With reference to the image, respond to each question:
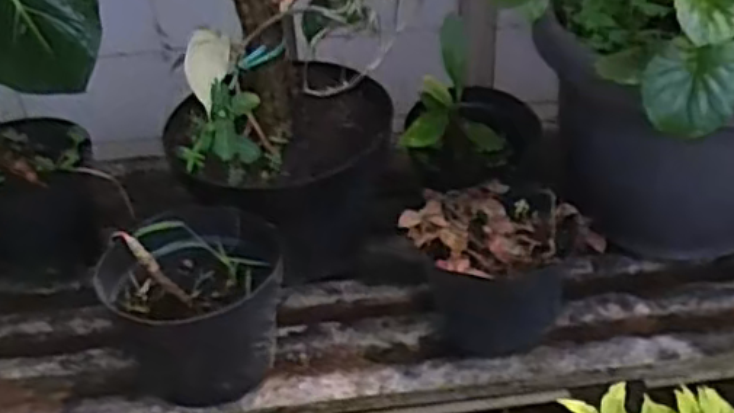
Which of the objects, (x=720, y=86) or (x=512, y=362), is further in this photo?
(x=512, y=362)

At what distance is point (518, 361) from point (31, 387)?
0.55 meters

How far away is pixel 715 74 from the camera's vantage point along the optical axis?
786 millimetres

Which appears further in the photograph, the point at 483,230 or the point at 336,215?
the point at 336,215

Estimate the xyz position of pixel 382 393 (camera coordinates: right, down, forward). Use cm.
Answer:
(1.7, 20.3, 91.8)

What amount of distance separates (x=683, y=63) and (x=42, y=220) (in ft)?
2.58

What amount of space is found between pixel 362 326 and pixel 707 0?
0.51 metres

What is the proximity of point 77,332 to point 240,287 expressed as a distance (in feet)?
0.92

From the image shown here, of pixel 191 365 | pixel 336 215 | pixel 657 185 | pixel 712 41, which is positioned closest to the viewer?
pixel 712 41

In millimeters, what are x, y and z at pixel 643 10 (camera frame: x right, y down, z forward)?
(313, -222, 947)

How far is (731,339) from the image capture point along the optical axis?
933mm

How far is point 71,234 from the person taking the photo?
107.3cm

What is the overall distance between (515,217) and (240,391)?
0.35 meters

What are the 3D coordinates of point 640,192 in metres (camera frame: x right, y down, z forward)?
(0.329, -0.017, 1.010)

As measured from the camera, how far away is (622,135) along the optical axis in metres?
0.97

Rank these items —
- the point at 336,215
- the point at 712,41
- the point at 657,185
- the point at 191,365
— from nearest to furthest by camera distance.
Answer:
1. the point at 712,41
2. the point at 191,365
3. the point at 657,185
4. the point at 336,215

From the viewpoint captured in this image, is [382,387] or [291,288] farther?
[291,288]

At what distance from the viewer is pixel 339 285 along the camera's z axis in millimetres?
1040

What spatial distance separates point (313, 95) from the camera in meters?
1.06

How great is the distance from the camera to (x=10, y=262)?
110.3cm

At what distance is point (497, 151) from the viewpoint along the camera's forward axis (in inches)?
42.87

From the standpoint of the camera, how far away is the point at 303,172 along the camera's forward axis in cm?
101.5

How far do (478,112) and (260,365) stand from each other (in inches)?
16.76
